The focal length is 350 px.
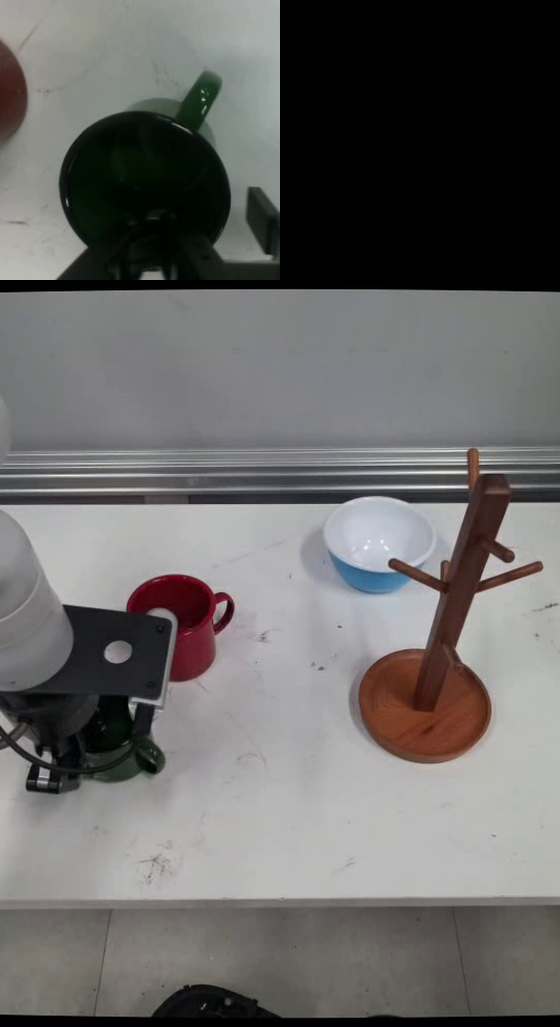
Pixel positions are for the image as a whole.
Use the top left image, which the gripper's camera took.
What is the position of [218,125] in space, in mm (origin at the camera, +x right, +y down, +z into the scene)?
(56, -11, 248)

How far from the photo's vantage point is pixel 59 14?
24.6 cm

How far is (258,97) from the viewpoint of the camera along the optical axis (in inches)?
9.35

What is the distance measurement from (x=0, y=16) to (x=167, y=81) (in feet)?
0.413

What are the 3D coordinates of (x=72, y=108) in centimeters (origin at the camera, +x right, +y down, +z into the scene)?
(-5.0, -2.3, 26.6)

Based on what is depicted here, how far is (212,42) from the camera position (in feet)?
0.761

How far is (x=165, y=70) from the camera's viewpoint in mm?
244

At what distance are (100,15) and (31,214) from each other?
0.565 feet

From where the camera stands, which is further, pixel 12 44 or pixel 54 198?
pixel 54 198

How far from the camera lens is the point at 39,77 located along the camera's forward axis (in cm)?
26.4

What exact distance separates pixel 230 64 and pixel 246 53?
12 millimetres

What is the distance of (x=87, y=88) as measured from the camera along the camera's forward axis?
0.259 meters

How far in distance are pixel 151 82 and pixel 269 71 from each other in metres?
0.079

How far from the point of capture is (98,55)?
250mm

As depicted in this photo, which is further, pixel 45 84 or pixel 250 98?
pixel 45 84

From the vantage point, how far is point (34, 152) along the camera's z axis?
284 mm

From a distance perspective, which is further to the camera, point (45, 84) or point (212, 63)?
point (45, 84)
